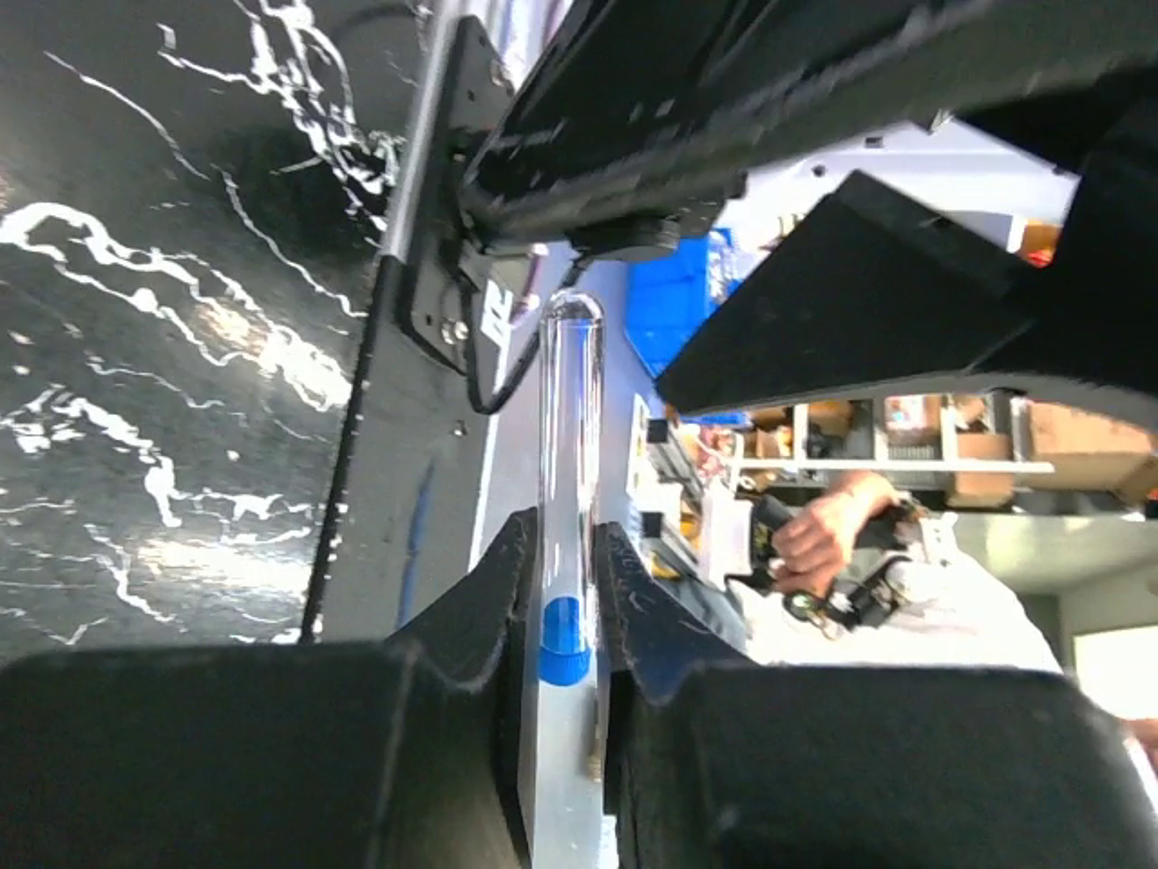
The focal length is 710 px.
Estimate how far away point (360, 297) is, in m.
0.319
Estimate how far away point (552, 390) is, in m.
0.136
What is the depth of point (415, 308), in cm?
34.4
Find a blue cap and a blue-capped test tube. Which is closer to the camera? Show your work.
Blue cap: pixel (565, 656), depth ≈ 15.2 cm
Blue-capped test tube: pixel (569, 326), depth ≈ 13.1 cm
Comparison: 13.1 < 15.2
Closer: blue-capped test tube
